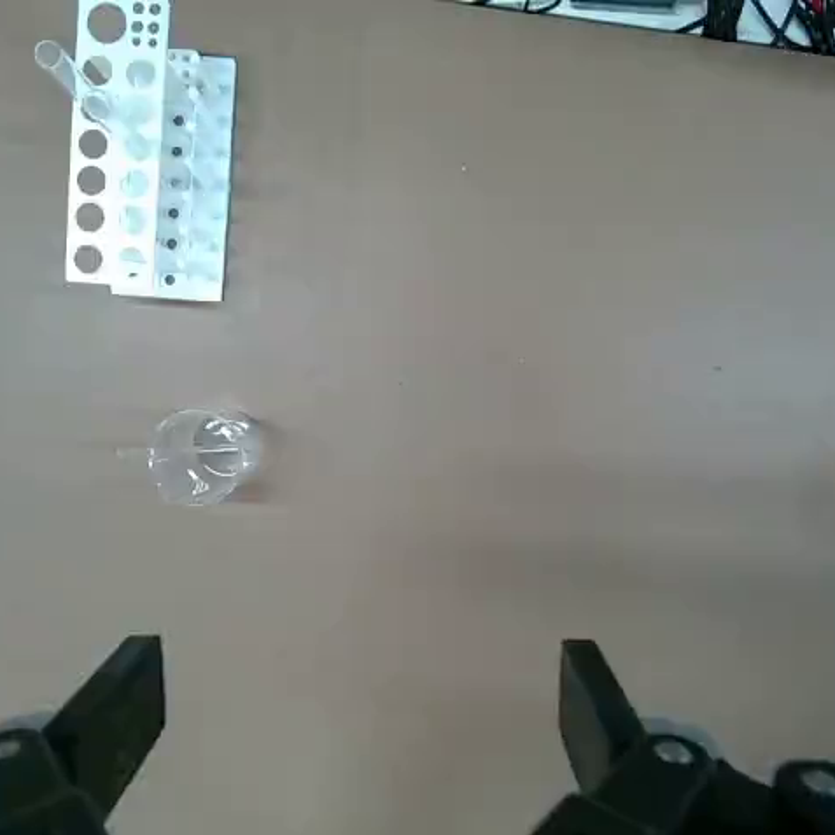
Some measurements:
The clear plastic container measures 4.4 inches across.
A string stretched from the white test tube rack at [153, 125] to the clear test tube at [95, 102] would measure 1.7 inches.
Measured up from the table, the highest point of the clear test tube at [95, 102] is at 5.8 inches.
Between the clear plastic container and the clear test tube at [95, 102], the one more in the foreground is the clear test tube.
